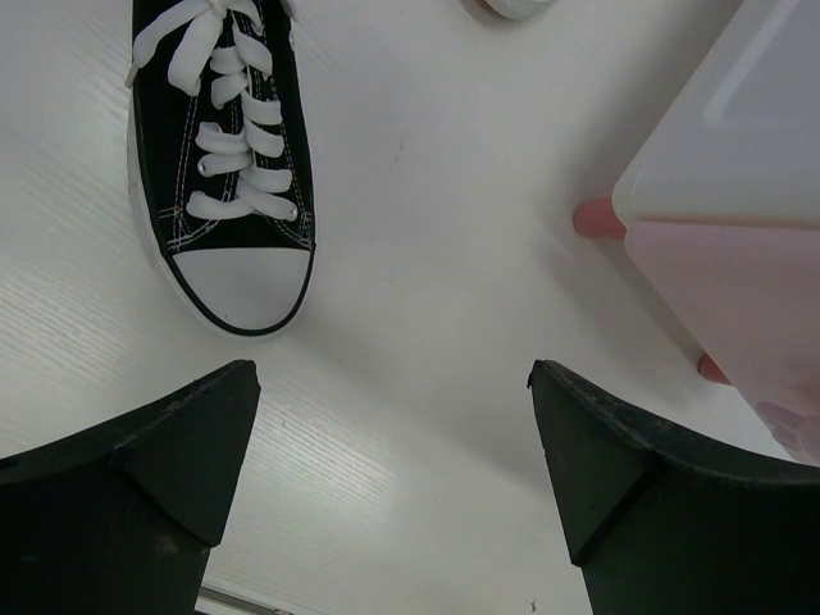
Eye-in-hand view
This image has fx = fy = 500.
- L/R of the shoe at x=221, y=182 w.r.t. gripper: left
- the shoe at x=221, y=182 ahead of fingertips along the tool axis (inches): 4.5
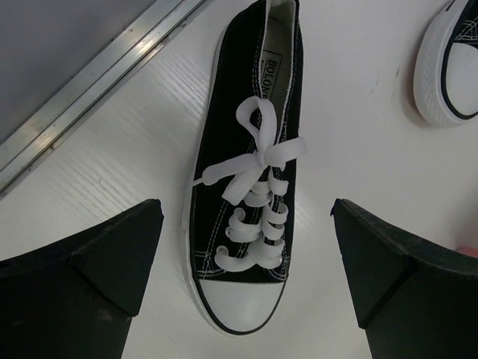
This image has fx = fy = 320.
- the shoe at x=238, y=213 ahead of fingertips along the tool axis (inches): 1.3
